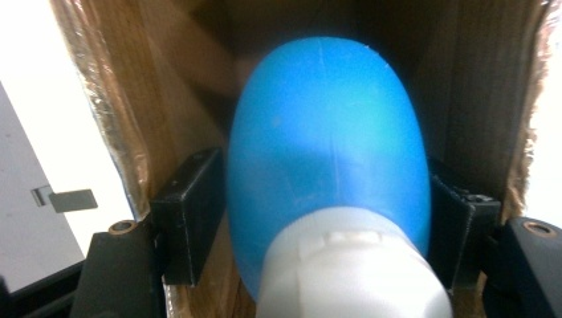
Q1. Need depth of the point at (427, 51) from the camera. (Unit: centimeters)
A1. 10.3 cm

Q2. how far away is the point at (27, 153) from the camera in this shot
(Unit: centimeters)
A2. 98.2 cm

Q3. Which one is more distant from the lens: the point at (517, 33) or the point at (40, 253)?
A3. the point at (40, 253)

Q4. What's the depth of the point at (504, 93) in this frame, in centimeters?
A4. 6.9 cm

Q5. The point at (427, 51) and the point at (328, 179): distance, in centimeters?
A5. 7.3 cm

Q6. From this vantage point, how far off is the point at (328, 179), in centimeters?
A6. 6.4 cm

